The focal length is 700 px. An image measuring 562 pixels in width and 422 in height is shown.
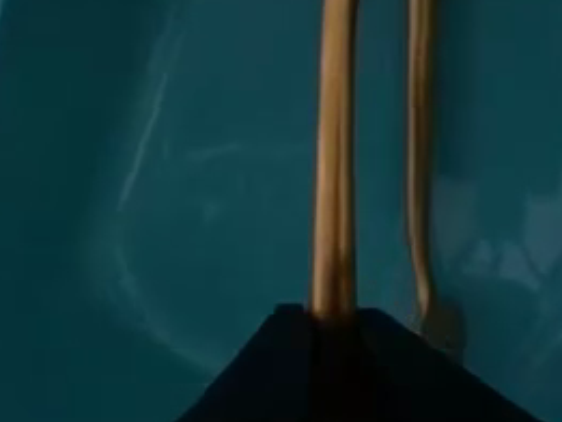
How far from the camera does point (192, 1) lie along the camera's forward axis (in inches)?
6.26

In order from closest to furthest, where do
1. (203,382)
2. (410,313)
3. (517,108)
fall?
(517,108)
(410,313)
(203,382)

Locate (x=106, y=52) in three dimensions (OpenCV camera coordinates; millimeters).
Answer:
(-40, -36, 161)

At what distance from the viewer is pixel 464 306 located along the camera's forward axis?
0.16 meters

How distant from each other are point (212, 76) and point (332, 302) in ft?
0.27

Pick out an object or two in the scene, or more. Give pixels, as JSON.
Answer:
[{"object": "gold fork", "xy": [330, 89]}]

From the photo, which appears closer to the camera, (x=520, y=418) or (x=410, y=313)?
(x=520, y=418)

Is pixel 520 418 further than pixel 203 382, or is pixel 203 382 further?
pixel 203 382

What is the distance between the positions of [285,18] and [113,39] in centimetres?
4.0

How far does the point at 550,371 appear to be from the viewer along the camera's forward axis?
163 mm

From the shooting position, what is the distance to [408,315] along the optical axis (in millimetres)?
167

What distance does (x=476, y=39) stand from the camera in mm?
144

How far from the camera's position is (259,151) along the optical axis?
165mm

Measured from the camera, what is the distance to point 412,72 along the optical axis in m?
0.15

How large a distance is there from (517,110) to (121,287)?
10.9 cm

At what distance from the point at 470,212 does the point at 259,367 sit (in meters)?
0.09

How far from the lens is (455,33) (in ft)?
0.47

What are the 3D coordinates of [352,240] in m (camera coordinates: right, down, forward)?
(0.010, 0.004, 0.101)
